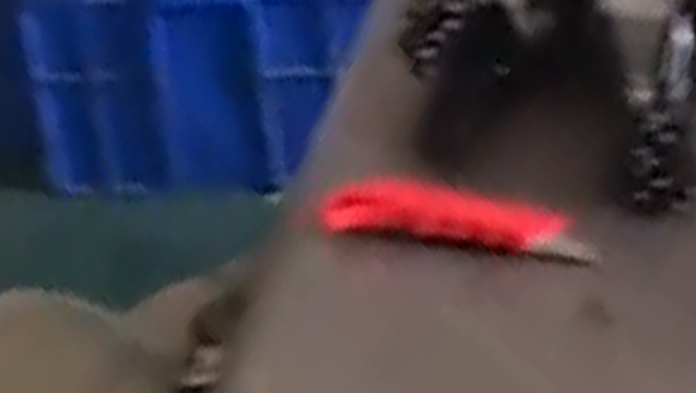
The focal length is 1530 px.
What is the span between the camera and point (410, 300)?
0.82 metres

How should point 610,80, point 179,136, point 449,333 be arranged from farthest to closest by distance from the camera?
1. point 179,136
2. point 610,80
3. point 449,333

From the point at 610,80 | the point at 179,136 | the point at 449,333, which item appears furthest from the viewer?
the point at 179,136

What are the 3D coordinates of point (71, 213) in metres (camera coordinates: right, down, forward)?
(-0.333, 0.021, 1.872)

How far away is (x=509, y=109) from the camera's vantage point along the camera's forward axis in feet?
3.36

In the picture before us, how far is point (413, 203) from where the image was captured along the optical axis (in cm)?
84.0

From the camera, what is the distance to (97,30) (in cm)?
200.9

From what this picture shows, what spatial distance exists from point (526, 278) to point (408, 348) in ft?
0.25

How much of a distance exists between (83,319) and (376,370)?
608 millimetres

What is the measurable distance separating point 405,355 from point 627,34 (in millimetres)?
247

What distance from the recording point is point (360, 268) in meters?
0.84

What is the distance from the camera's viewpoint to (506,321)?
794 mm

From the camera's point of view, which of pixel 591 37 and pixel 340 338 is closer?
pixel 340 338

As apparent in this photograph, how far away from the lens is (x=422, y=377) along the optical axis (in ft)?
2.64

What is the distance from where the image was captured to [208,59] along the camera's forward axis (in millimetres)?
2023

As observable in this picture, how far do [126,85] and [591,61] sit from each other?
123.3 centimetres

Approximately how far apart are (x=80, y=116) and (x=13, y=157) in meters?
0.14

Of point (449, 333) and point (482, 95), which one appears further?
point (482, 95)

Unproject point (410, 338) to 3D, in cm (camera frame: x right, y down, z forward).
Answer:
(3.3, 7.6, 81.2)

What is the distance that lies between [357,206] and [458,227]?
58 mm

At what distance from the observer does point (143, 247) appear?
180.6 centimetres

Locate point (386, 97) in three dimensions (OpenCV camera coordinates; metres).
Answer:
(0.023, -0.059, 0.922)
